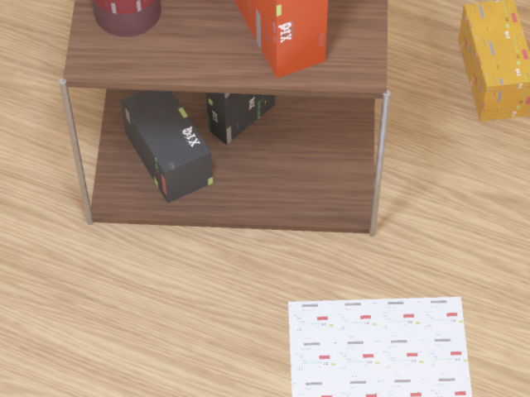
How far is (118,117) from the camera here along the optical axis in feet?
6.57

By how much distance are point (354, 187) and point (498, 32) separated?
27.9 centimetres

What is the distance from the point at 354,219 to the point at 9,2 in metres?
0.59

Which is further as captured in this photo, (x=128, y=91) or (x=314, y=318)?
(x=128, y=91)

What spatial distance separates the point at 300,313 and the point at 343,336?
0.197ft

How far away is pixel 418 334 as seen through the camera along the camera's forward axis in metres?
1.84

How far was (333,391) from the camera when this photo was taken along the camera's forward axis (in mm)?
1803

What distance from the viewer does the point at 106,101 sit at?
201.7cm

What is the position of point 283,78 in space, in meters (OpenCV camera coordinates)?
(0.020, -0.132, 1.680)

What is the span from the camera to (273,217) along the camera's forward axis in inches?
75.58

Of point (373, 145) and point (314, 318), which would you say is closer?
point (314, 318)

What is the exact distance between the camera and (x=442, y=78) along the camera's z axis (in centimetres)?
204.7

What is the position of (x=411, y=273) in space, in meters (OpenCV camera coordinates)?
(0.179, 0.092, 1.888)

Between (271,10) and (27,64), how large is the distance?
566mm

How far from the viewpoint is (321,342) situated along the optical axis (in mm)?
1837

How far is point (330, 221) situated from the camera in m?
1.92

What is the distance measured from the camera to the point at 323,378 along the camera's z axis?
1812 millimetres

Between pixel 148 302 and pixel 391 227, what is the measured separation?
0.32 meters

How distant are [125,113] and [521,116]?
51.6 cm

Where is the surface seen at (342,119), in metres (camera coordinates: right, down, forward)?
(0.101, -0.103, 1.999)
